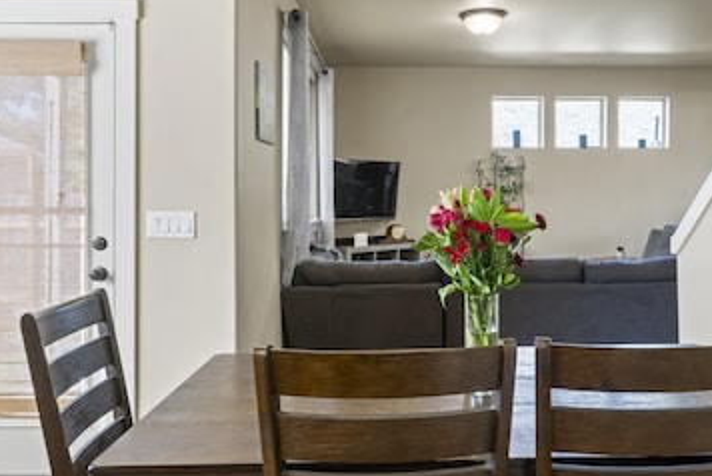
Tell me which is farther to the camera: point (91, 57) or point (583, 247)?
point (583, 247)

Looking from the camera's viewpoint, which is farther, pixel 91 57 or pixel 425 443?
pixel 91 57

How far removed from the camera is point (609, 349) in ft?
3.84

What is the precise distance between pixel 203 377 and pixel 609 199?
6821mm

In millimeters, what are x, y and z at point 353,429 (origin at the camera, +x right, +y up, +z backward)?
(-3, -313, -1203)

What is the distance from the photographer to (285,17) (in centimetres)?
446

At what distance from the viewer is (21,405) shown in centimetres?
318

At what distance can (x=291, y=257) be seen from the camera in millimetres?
4524

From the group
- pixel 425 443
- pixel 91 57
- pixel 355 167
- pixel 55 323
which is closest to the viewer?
pixel 425 443

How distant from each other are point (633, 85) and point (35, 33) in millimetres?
6531

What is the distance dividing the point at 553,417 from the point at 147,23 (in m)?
2.61

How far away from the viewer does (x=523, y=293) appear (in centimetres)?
471

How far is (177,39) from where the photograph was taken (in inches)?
124

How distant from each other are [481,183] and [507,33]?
2030mm

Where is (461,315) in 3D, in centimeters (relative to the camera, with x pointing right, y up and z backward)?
(66, -48, -449)

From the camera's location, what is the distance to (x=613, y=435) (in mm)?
1210

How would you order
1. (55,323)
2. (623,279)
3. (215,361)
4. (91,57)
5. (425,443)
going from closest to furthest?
1. (425,443)
2. (55,323)
3. (215,361)
4. (91,57)
5. (623,279)

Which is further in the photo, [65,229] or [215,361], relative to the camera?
[65,229]

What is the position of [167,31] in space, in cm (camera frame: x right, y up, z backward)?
(-81, 89, -316)

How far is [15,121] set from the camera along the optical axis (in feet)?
10.5

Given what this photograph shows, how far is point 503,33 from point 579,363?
17.9 ft

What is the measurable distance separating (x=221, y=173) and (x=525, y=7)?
3.17 metres

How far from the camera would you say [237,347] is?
323 centimetres
